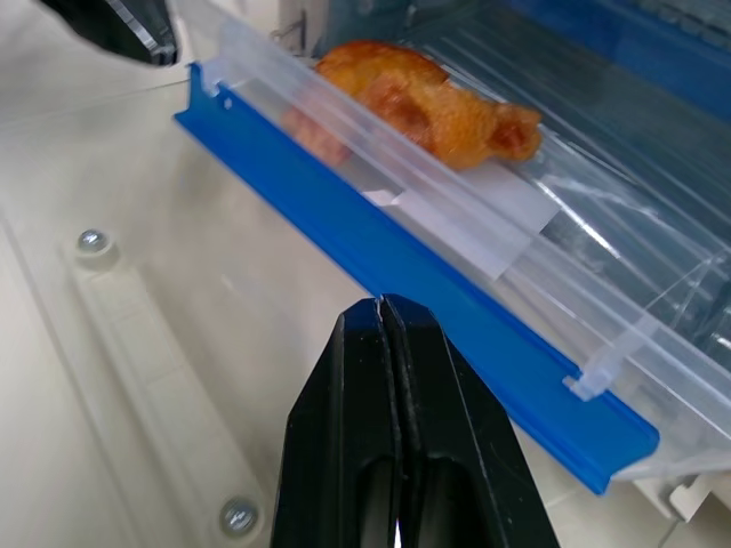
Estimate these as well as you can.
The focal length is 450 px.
Would you say the surface at (377, 24) lies more than 10 cm from where the camera is?
A. No
B. Yes
B
Report the depth value at the surface at (65, 216).
A. 18.0 cm
B. 9.9 cm
A
how far between the surface at (65, 216) and the surface at (305, 152)
A. 109.8 cm
B. 50.7 cm
C. 23.4 cm
D. 10.8 cm
D
From the camera's point of view, which is nearer: the surface at (498, 179) or the surface at (194, 451)?
A. the surface at (498, 179)
B. the surface at (194, 451)
B
